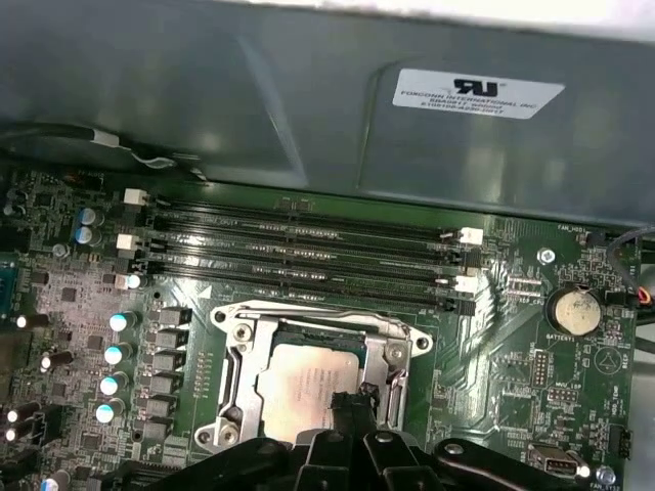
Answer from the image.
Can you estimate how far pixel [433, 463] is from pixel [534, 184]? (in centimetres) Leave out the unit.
9.8
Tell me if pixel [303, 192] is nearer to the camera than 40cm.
yes
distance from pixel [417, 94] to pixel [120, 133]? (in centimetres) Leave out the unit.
11.8
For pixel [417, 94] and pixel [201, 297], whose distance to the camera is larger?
pixel [201, 297]
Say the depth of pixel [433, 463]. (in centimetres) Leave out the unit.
10.6
